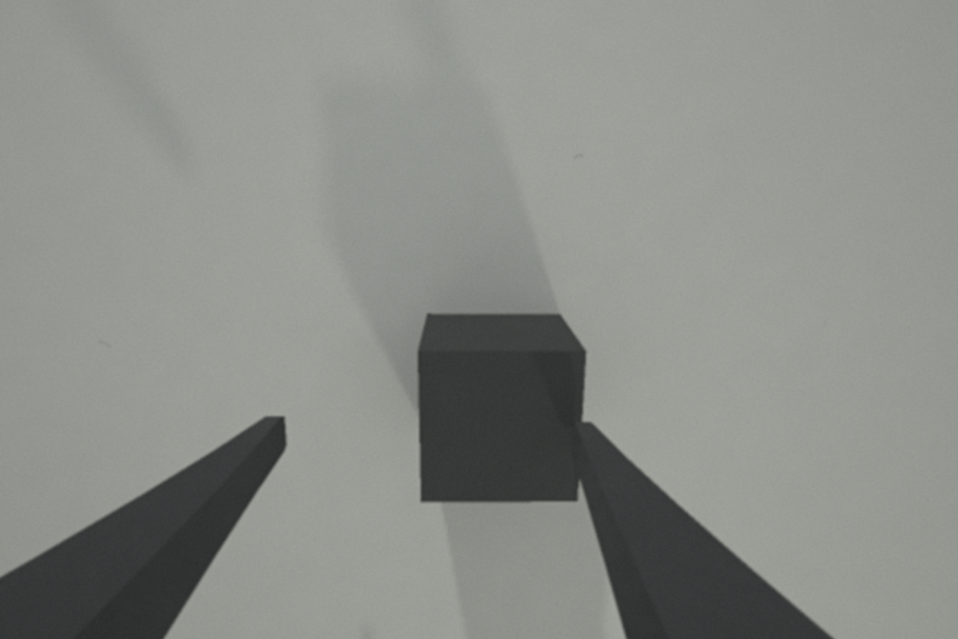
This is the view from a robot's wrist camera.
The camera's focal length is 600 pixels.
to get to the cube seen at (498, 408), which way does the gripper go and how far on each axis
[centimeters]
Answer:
Right by 1.4 cm, up by 0.5 cm and forward by 0.2 cm.
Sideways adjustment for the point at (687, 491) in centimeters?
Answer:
Right by 6.9 cm.
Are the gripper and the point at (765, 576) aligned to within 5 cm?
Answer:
No.
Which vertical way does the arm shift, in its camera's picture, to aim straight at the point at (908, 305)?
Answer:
Up.
